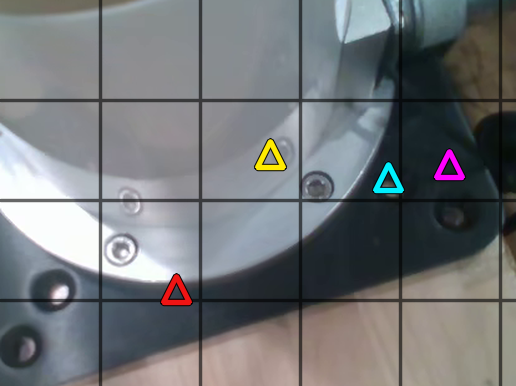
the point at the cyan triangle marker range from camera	21.4 centimetres
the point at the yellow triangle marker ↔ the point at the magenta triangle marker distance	5.6 centimetres
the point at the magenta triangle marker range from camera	21.3 centimetres
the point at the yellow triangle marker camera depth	18.7 centimetres
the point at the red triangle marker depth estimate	20.4 centimetres
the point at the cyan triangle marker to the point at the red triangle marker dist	6.6 centimetres
